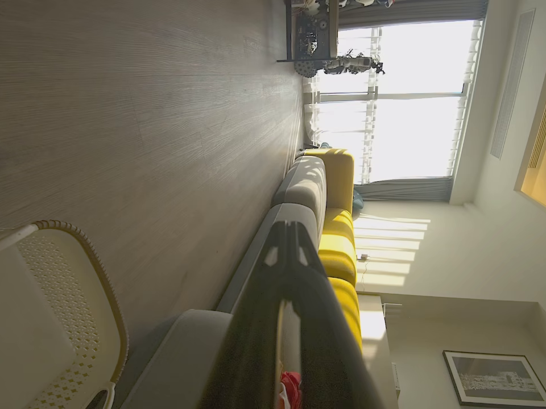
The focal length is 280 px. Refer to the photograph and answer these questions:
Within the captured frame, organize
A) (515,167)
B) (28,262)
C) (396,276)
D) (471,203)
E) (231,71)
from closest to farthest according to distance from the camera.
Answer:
1. (28,262)
2. (231,71)
3. (396,276)
4. (515,167)
5. (471,203)

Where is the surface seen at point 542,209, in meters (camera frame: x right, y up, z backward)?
(2.862, -0.057, -2.662)

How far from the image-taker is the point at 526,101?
2.974 m

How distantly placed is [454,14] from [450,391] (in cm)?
402.6

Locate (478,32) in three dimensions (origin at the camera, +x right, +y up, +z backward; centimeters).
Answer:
(265.4, 224.1, -324.5)

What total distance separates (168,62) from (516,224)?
3985 mm

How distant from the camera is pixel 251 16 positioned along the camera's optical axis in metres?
1.530

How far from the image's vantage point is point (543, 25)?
2655 millimetres

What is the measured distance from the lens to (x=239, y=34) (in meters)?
1.364

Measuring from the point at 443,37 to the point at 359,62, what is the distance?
1398 millimetres

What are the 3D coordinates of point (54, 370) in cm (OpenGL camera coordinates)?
(-33.8, -25.7, -44.7)

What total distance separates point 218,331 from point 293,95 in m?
2.802

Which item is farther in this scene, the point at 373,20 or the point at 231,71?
the point at 373,20

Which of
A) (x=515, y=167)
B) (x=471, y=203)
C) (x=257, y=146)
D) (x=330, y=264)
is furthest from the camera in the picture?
(x=471, y=203)

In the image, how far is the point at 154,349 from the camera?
0.630 metres

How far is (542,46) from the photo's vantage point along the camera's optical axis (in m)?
2.682

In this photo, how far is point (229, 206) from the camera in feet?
4.290

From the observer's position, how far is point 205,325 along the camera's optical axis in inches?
26.78

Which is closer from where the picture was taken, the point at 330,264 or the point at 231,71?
the point at 231,71

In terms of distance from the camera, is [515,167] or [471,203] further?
[471,203]

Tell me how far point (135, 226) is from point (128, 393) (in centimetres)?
35.2

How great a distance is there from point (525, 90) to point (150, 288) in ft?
14.182

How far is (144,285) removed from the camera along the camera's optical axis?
750 mm
